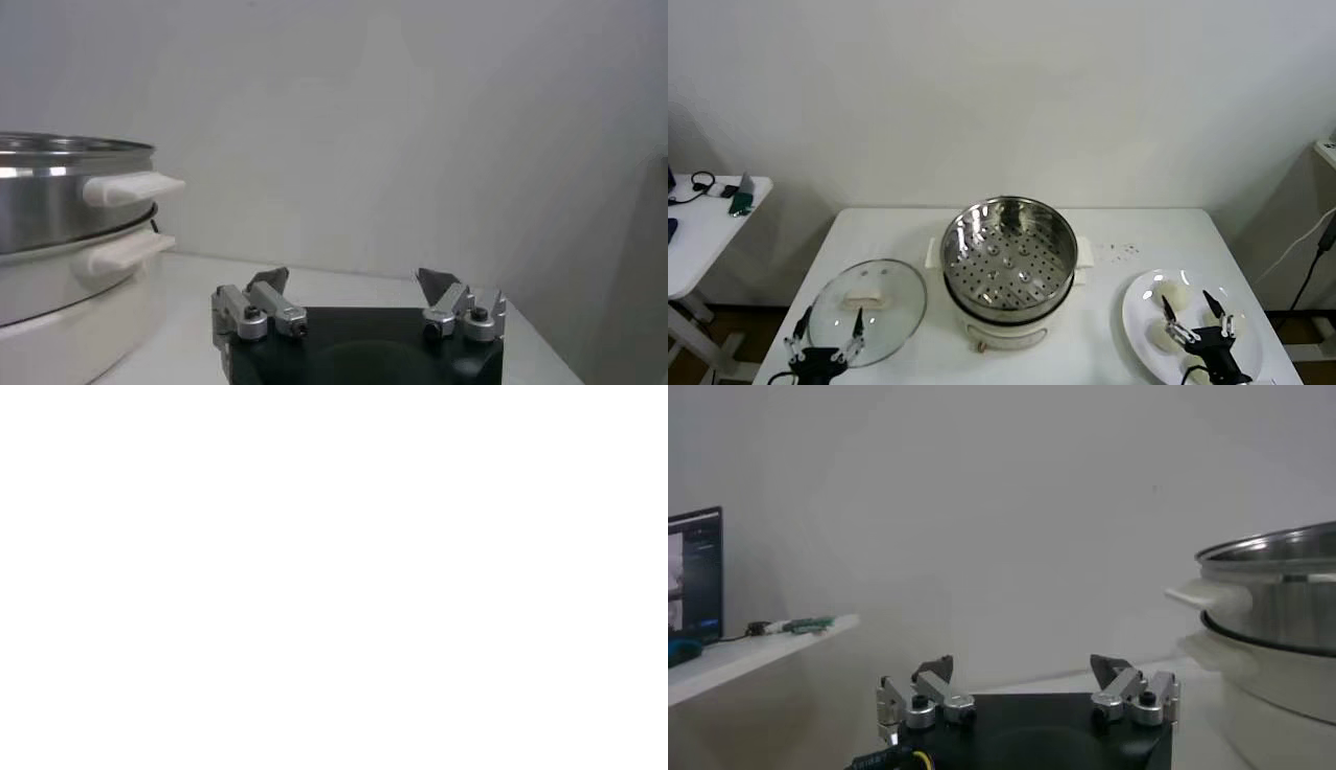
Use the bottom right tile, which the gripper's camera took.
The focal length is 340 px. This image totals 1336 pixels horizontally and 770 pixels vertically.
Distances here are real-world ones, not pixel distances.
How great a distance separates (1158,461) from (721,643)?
32.18 inches

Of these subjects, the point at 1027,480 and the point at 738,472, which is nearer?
the point at 1027,480

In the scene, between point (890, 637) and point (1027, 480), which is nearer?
point (1027, 480)

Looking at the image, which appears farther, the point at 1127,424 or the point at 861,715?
the point at 861,715

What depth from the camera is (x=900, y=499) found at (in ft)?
2.217

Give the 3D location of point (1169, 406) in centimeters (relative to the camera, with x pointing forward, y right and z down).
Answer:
(60.6, 29.3, -31.0)

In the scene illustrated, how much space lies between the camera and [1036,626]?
682 millimetres

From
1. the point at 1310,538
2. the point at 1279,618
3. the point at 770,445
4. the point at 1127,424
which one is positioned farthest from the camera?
the point at 770,445

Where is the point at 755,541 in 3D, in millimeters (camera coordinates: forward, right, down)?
(719, -530, -83)

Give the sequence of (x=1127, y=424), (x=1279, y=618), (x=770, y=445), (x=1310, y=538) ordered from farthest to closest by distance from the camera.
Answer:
(x=770, y=445) > (x=1127, y=424) > (x=1310, y=538) > (x=1279, y=618)

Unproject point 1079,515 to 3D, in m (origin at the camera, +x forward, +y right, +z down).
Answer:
(0.645, 0.138, -0.123)

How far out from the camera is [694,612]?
2.033ft

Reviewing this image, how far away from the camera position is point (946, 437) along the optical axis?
65.2cm

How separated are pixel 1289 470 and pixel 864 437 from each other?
78.5cm

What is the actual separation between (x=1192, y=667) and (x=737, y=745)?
997mm

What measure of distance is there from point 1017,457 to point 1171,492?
29.1 cm

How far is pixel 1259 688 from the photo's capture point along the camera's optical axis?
0.307 m

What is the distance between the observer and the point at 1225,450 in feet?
1.979

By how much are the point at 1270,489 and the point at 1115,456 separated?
0.278 m

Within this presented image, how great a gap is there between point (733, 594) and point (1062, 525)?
71.7 centimetres

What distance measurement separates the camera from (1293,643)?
0.270 metres

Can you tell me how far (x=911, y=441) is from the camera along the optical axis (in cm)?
66.0

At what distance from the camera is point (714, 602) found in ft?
2.036
